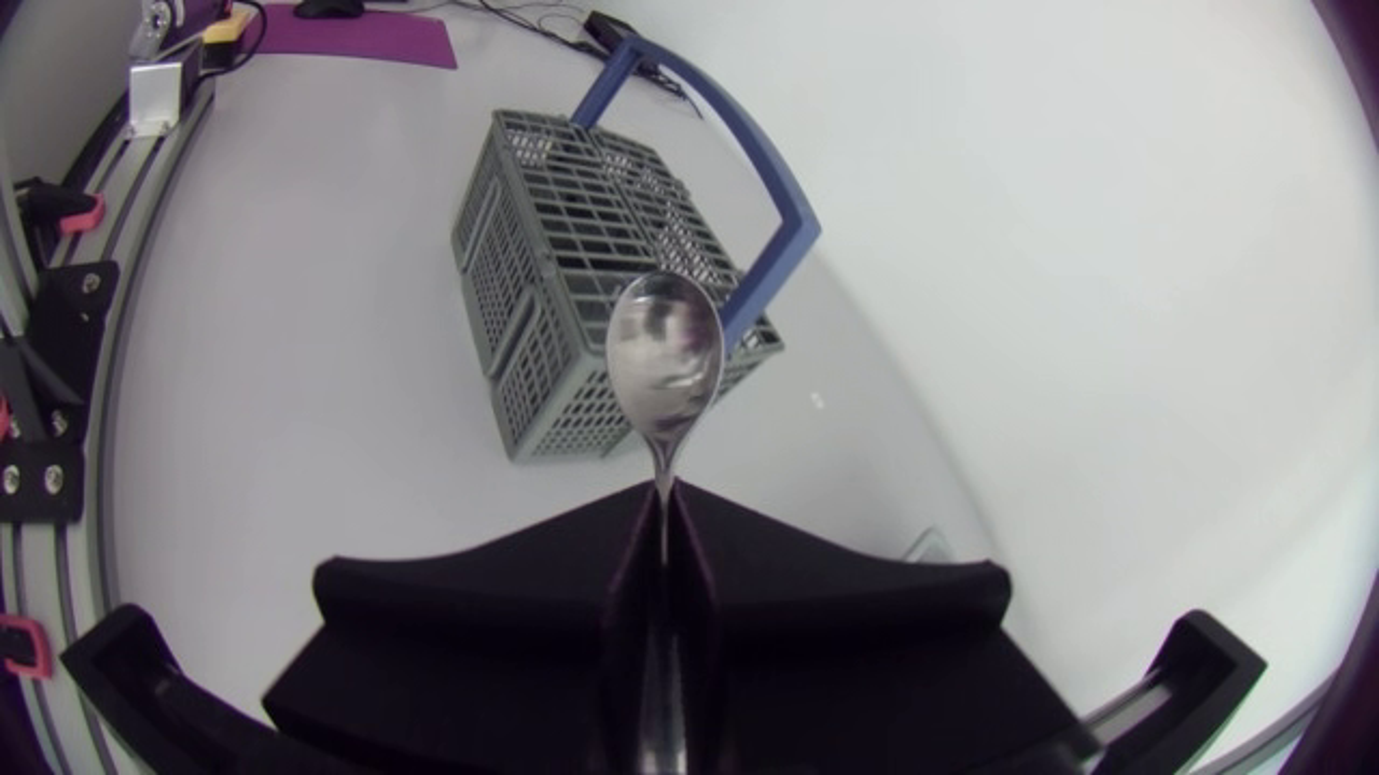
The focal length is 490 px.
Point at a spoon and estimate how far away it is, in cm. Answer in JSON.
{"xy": [662, 345], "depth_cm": 11.9}
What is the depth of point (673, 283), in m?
0.12
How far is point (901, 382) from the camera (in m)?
0.71
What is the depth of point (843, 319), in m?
0.71
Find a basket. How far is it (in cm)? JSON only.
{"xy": [576, 218], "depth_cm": 28.0}
